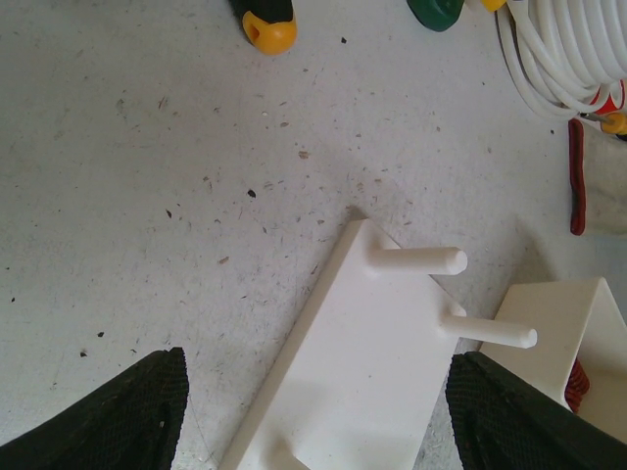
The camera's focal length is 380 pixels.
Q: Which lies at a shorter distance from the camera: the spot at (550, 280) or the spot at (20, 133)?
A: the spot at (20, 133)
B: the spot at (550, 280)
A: A
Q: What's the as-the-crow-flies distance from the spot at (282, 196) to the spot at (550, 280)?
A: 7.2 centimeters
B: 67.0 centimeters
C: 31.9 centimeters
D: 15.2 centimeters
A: C
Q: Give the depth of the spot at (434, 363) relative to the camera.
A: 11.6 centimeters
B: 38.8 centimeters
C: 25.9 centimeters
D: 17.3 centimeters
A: C
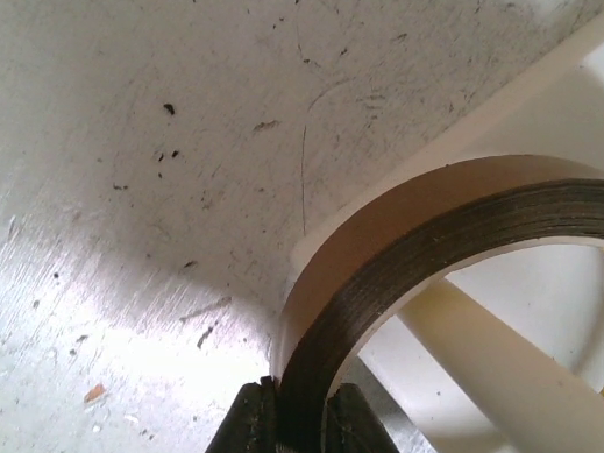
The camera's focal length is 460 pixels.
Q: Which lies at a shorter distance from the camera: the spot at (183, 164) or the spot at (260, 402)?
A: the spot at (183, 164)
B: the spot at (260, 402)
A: B
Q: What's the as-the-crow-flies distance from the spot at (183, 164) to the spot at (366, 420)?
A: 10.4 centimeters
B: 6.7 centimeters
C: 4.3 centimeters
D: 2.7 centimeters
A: B
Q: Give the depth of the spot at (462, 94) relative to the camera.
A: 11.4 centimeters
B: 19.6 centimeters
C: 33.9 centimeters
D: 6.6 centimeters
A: A
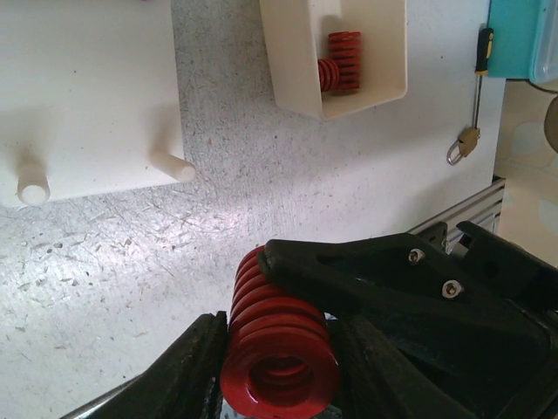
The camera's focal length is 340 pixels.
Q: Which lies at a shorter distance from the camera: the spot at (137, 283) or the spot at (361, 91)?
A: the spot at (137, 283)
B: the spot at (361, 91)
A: A
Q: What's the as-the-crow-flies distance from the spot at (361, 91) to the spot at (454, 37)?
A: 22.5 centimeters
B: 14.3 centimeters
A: A
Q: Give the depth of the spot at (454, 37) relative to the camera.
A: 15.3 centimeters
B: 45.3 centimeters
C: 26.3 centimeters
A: B
